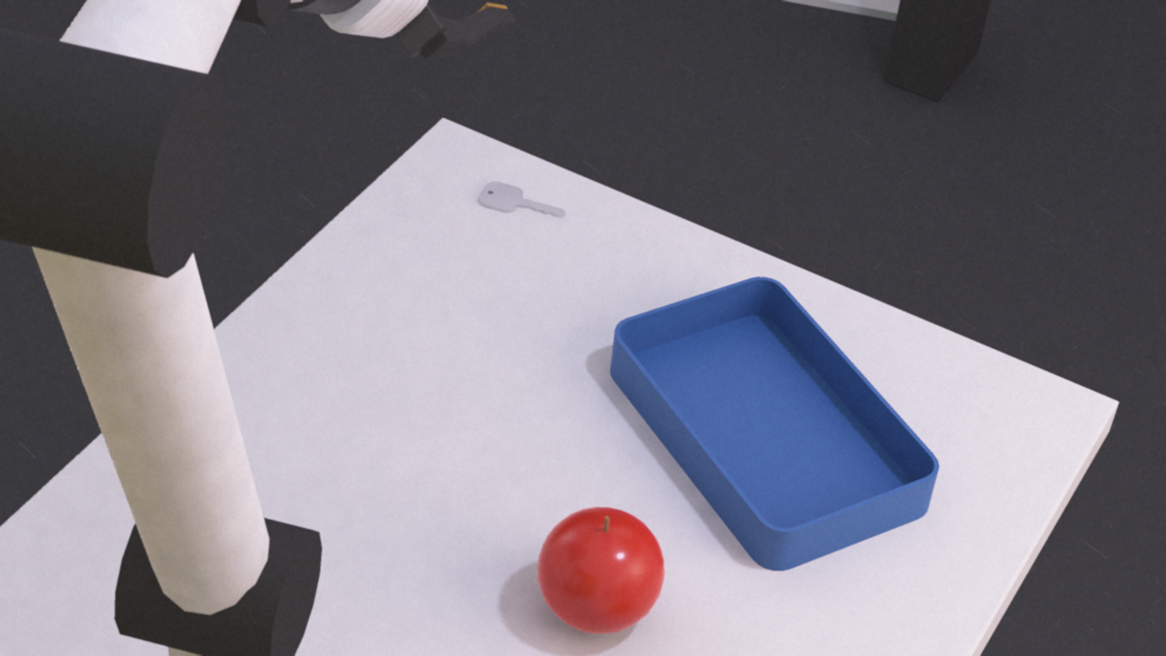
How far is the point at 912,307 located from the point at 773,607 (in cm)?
116.1

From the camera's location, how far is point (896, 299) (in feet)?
7.839

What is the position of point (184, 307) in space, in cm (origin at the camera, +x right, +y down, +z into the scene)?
(-13.8, -0.7, 77.2)

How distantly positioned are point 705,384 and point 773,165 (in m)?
1.188

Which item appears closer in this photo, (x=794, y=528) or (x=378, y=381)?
(x=794, y=528)

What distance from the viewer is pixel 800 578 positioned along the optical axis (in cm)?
127.9

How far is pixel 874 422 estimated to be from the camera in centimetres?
135.8

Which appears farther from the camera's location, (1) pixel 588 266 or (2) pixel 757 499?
(1) pixel 588 266

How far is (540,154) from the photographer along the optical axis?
2528 millimetres

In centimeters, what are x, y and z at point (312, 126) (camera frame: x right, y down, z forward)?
(-30.8, -23.0, 253.5)

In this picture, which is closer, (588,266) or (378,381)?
(378,381)

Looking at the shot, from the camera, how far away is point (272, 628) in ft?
3.122

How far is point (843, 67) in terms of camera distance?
269.5 centimetres

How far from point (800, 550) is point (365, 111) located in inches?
54.79

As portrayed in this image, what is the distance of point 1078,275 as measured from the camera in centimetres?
244.1

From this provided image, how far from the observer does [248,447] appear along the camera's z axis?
1.322 m

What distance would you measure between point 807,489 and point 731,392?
9.0cm

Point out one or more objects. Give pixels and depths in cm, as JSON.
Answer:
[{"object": "tray", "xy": [772, 422], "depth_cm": 136.6}]
